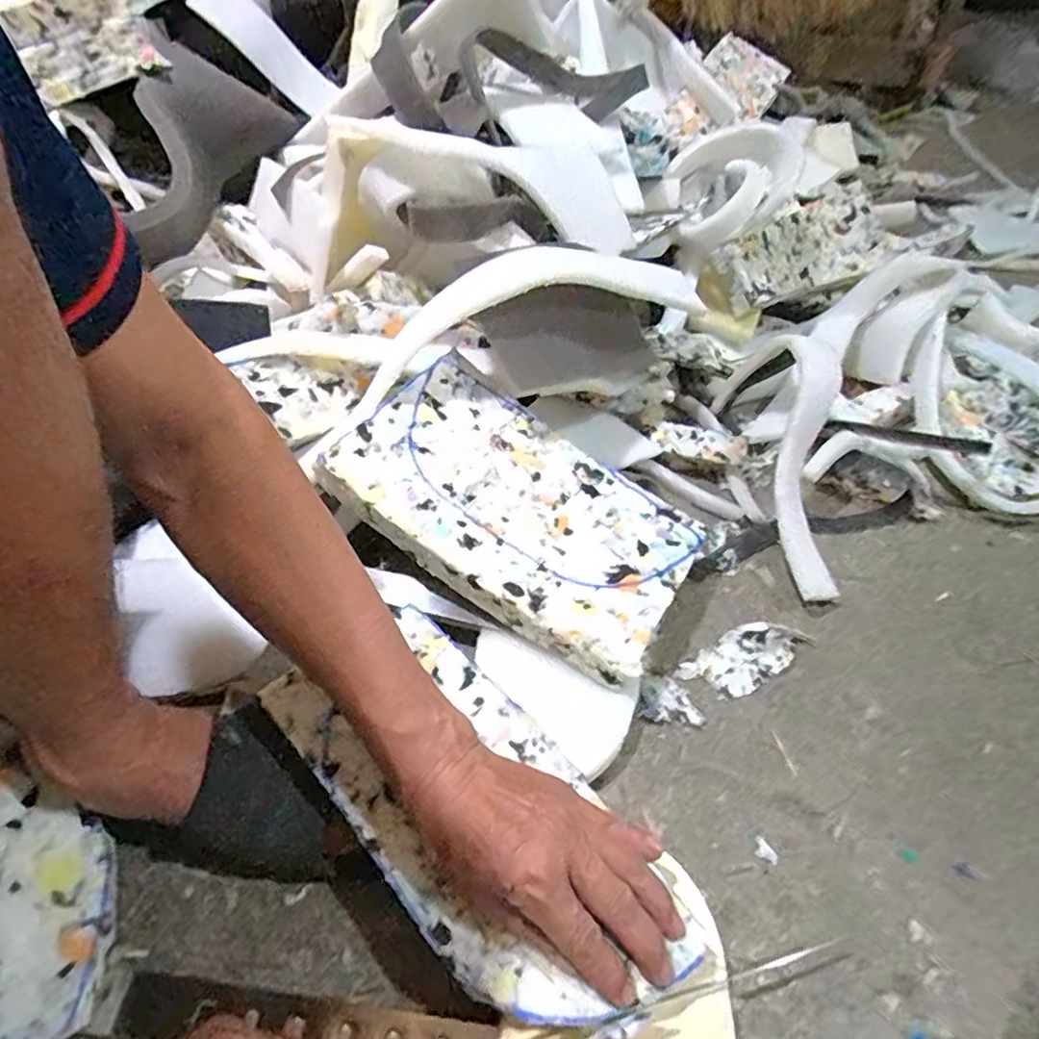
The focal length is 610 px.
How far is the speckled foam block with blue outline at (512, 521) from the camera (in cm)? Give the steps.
Endpoints: (325, 452), (641, 675)
Actual size ≈ 31.5 cm
Apparent size = √((641 - 325)² + (675 - 452)²) = 387 px
Depth = focal length × actual size / apparent size = 610 × 31.5 / 387 = 49.7 cm
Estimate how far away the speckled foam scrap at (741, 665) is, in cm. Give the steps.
Endpoints: (673, 676), (809, 638)
Actual size ≈ 11.4 cm
Apparent size = √((809 - 673)² + (676 - 638)²) = 141 px
Depth = focal length × actual size / apparent size = 610 × 11.4 / 141 = 49.3 cm
